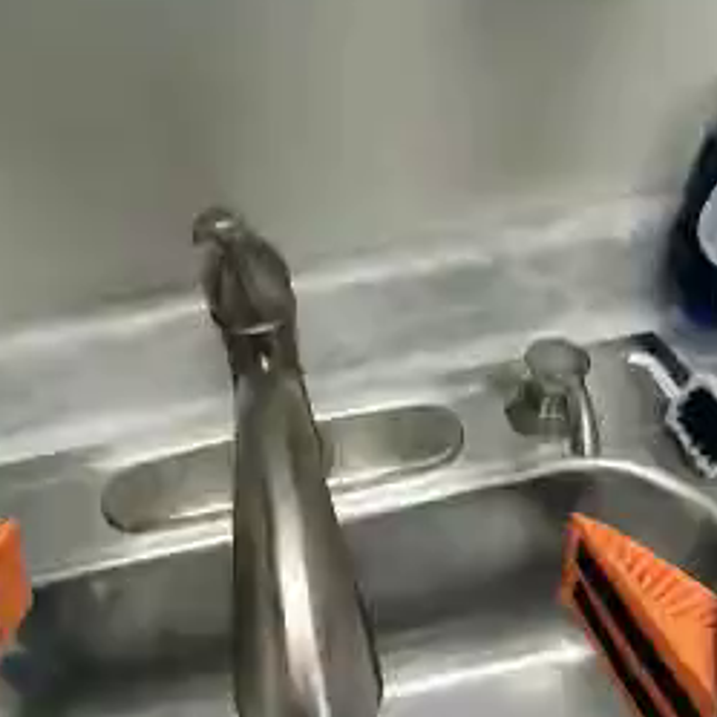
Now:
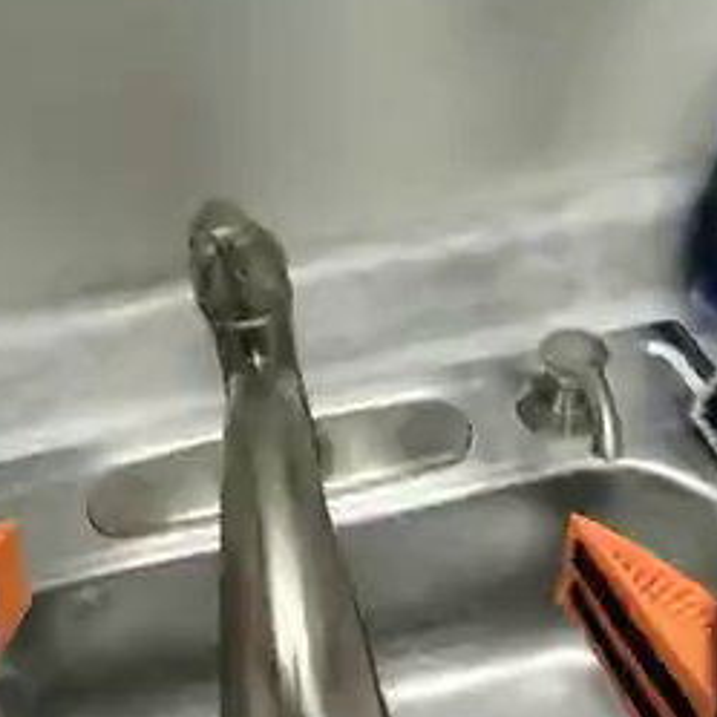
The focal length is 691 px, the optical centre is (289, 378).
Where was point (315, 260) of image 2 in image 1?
[316, 274]
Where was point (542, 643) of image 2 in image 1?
[537, 638]
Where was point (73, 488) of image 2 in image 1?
[89, 485]
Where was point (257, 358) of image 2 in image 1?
[264, 362]
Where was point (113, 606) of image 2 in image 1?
[124, 596]
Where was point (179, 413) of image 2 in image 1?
[192, 415]
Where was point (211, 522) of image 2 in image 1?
[220, 517]
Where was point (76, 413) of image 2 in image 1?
[94, 415]
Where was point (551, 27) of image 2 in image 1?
[533, 62]
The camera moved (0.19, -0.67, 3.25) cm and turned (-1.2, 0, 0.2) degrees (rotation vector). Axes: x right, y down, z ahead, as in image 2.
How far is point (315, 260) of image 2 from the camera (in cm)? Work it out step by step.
Match in image 1: (316, 274)
Lens distortion: small
Without the rotation = (316, 274) rotated by (1.2, 0, -0.2) degrees = (316, 259)
Disparity in x = 316 - 315 = 1 px, too small to triangulate
Estimated depth: about 46.5 cm
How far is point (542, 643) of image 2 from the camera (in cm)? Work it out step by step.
Match in image 1: (537, 638)
Lens distortion: small
Without the rotation = (537, 638) rotated by (1.2, 0, -0.2) degrees = (536, 621)
Disparity in y = 621 - 643 = -22 px
Pixels from centre = 621 - 378 = 243 px
Depth = (focal length * move down - pixels from centre * move ahead) / disparity = (691 * (-0.67) - 243 * 3.25) / (-22) = (-462.97 - 789.75) / (-22) = -1252.72 / (-22) = 56.9 cm
